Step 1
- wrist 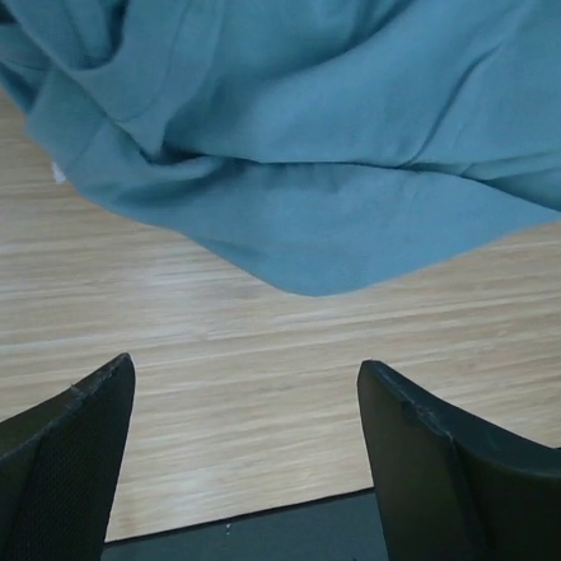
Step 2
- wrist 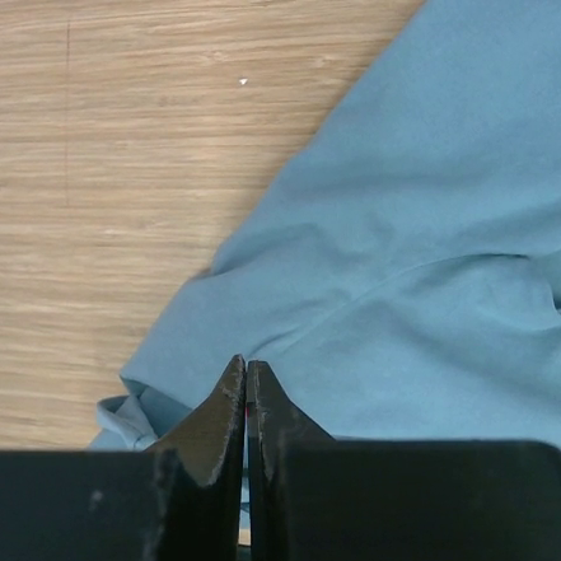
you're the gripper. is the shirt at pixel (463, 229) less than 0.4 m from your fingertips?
Yep.

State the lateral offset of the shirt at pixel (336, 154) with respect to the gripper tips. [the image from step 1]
Right by 0.037 m.

